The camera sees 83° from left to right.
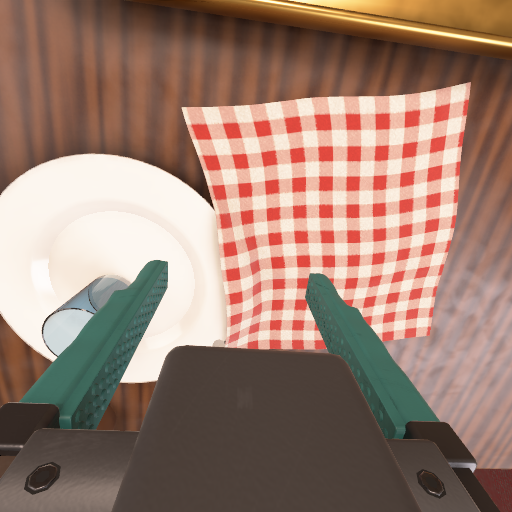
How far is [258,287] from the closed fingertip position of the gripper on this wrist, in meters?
0.15

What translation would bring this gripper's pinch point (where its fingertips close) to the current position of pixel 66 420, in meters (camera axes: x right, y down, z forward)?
(-0.035, 0.025, -0.100)

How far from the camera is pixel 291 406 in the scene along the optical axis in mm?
39

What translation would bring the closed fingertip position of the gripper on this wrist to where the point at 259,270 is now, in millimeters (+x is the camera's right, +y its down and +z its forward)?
(14, 2, 146)

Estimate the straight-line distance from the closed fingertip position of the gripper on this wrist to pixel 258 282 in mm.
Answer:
151

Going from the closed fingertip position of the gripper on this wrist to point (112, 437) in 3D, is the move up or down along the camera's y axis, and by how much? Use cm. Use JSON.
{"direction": "down", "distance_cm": 2.0}

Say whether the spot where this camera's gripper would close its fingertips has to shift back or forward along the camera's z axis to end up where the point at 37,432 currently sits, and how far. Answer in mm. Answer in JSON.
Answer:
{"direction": "back", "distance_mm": 115}

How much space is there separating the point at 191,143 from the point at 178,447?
273 mm

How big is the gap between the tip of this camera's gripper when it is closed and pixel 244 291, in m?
0.14

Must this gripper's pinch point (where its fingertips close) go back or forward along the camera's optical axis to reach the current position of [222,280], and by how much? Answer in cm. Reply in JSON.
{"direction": "forward", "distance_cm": 13.6}

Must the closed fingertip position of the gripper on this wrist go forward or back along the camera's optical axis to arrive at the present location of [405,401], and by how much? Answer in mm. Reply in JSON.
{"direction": "back", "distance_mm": 85}

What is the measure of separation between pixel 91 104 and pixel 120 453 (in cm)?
29.0

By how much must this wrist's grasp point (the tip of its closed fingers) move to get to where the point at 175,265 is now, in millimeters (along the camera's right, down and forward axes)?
(-76, -4, 139)

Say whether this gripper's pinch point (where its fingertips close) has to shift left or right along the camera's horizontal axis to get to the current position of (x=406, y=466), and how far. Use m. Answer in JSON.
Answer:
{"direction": "right", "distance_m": 0.039}

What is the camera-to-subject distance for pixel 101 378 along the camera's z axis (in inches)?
3.30

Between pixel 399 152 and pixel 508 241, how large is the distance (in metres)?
0.17

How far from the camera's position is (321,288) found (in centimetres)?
15.0

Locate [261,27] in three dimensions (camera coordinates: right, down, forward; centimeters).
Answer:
(0.5, -19.0, 23.9)

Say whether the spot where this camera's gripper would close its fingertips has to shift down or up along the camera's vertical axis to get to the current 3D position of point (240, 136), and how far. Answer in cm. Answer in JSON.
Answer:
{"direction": "up", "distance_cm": 12.6}

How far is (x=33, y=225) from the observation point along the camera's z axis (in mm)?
274
